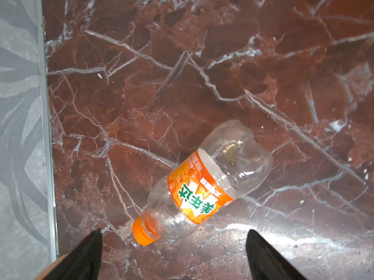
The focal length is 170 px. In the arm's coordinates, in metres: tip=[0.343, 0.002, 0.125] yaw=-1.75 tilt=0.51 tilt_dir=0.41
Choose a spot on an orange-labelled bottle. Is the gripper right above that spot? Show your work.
Orange-labelled bottle: at (202, 186)
Spot straight below the gripper: (191, 201)
Error right in the image ~ 0.010 m
Error up in the image ~ 0.013 m
Image right, in the arm's axes = (cos(yaw), sin(yaw)) = (cos(-1.75), sin(-1.75)) = (-0.178, -0.984)
Image up, in the arm's axes = (-sin(yaw), cos(yaw)) = (0.984, -0.178)
Move = error right * image right + error up * image up = 0.010 * (-0.178, -0.984) + 0.013 * (0.984, -0.178) = (0.011, -0.012) m
Goal = tip + move = (0.343, 0.002) + (0.011, -0.012) = (0.354, -0.010) m
Distance to move = sqrt(0.011**2 + (-0.012)**2) = 0.016 m
Lined up (within 0.02 m)? 0.016 < 0.02, so yes
